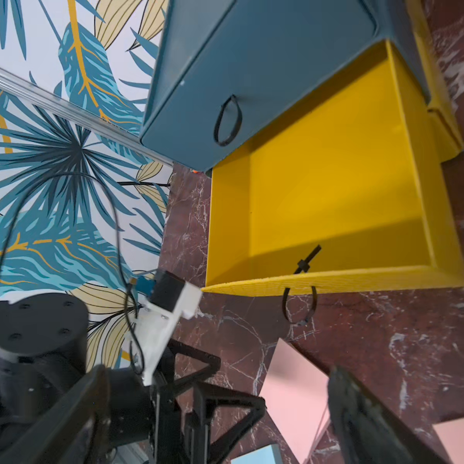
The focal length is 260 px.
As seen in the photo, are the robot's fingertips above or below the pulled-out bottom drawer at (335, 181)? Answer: Below.
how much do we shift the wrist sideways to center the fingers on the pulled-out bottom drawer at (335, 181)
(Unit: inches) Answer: Right by 4.5 in.
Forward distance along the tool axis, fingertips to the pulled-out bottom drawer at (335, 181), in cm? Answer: 18.4 cm.
